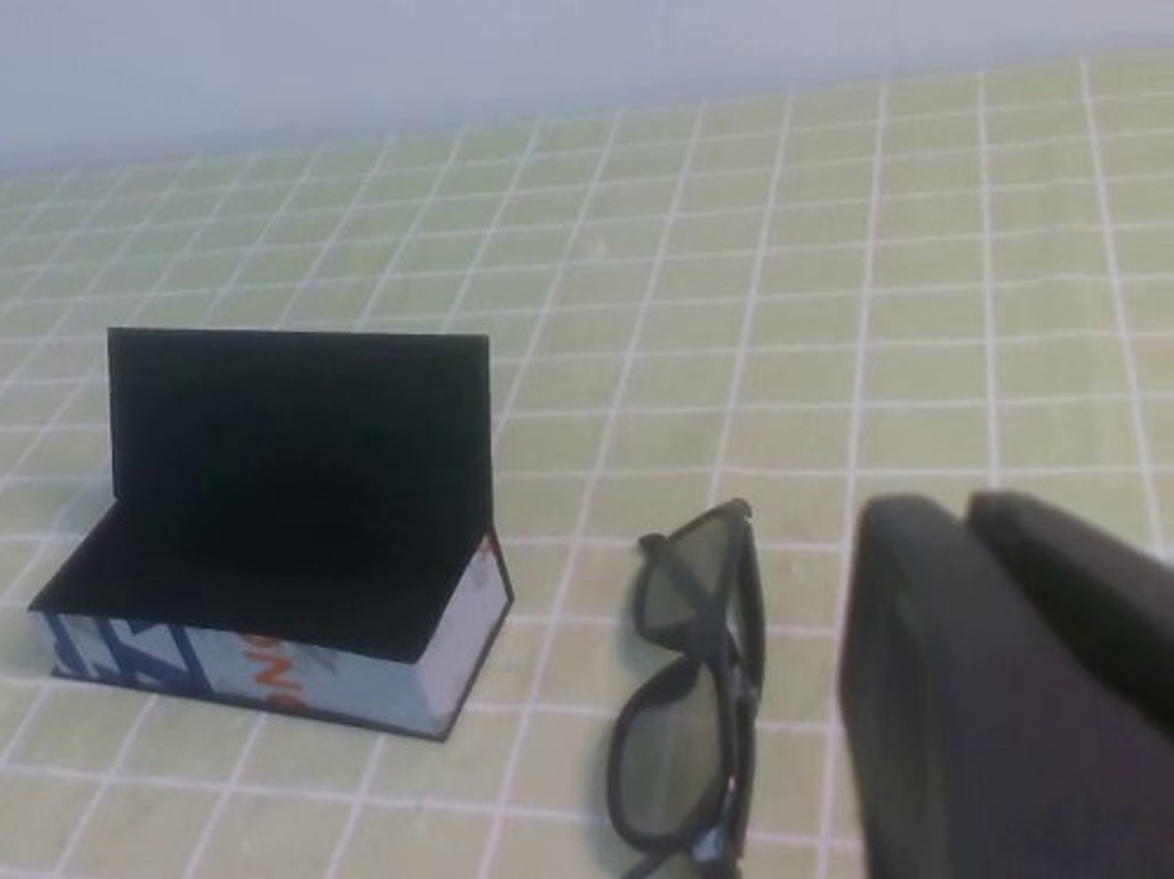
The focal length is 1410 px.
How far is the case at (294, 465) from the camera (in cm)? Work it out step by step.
Actual size ≈ 13.4 cm
Endpoints: (253, 707), (317, 334)
Size in the image = √((317 − 253)² + (707 − 334)²) = 378 px
Depth = focal length × actual size ÷ size in the image = 1410 × 13.4 ÷ 378 = 50.0 cm
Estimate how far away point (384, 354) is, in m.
0.49
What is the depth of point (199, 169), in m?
0.92
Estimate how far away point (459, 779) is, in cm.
45.8
